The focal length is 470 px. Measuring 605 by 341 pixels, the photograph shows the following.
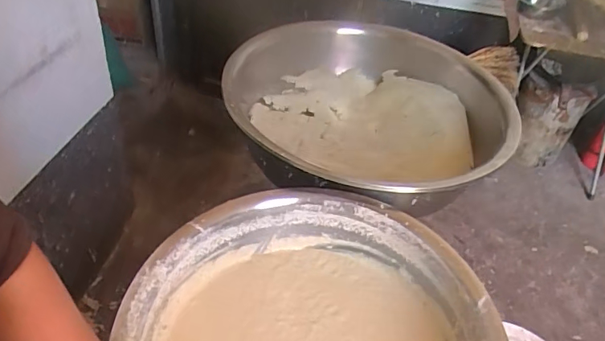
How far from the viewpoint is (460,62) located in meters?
1.24

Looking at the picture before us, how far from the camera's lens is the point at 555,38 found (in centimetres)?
158.1

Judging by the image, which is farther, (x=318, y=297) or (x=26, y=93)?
(x=26, y=93)

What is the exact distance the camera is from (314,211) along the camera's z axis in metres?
0.89

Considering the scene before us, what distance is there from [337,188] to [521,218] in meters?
1.21

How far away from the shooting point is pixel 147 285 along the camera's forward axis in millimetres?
729

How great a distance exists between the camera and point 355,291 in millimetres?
862

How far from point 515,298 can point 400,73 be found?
856mm

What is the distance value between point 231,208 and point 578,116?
5.405 feet

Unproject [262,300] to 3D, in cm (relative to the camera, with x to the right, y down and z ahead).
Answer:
(-7.0, 22.6, 82.7)

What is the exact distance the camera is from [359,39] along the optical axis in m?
1.33

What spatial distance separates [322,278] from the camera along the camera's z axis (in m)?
0.88

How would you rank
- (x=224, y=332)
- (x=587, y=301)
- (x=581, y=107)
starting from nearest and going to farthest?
(x=224, y=332)
(x=587, y=301)
(x=581, y=107)

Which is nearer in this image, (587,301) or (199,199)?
(587,301)

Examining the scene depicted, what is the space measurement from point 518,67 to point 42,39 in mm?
1604

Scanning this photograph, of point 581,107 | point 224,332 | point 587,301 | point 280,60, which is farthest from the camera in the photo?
point 581,107

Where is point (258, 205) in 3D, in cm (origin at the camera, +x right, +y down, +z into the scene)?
(-8.2, 6.4, 87.4)

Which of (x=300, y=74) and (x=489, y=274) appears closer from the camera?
(x=300, y=74)

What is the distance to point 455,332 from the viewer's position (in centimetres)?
77.2

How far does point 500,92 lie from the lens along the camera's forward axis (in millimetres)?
1043

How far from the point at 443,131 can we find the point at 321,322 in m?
0.61

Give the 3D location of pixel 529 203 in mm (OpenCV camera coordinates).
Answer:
(904, 133, 1875)

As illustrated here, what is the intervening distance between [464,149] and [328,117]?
365 millimetres
